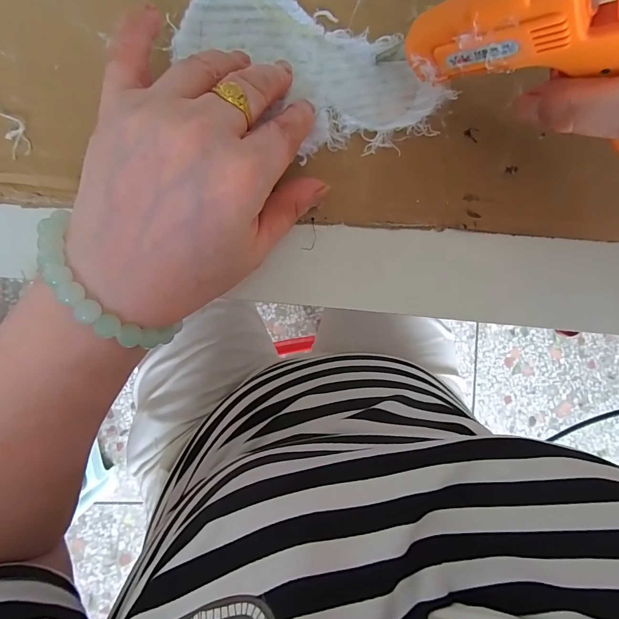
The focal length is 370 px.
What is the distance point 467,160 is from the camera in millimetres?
221

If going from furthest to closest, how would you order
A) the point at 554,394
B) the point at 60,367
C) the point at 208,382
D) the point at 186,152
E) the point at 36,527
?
the point at 554,394
the point at 208,382
the point at 36,527
the point at 60,367
the point at 186,152

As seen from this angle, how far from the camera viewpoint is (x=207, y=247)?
149 mm

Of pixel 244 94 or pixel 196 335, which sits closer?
pixel 244 94

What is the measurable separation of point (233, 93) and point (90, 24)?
4.08 inches

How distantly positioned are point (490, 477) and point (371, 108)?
197 mm

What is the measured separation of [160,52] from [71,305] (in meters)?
0.134

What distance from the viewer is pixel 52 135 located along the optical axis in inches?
7.11

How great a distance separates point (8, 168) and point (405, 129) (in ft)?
0.676

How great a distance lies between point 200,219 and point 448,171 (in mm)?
153

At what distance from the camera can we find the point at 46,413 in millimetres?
166

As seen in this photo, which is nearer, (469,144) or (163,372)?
(469,144)

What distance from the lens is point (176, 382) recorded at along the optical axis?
0.375 meters

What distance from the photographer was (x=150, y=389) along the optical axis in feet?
1.279

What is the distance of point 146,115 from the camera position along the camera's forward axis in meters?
0.137

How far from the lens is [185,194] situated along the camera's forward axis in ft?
0.457

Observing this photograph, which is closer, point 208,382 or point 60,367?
point 60,367

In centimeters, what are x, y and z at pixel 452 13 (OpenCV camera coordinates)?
(6.1, -12.8, 15.9)

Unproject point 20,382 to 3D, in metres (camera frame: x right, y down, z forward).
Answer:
(-0.124, 0.031, 0.157)

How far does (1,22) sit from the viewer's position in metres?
0.174

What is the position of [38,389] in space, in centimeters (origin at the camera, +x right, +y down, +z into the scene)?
(-11.8, 3.5, 16.1)

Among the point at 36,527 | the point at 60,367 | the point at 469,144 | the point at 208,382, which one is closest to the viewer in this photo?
the point at 60,367

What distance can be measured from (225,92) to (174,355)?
289mm
